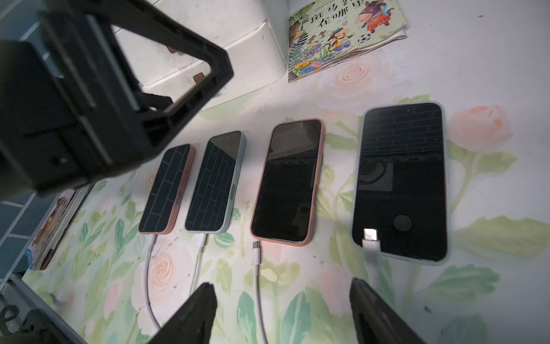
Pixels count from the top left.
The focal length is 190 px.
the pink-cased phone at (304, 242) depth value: 199 mm
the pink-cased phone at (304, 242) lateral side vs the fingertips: right
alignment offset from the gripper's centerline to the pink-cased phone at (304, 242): right by 26 mm / down by 56 mm
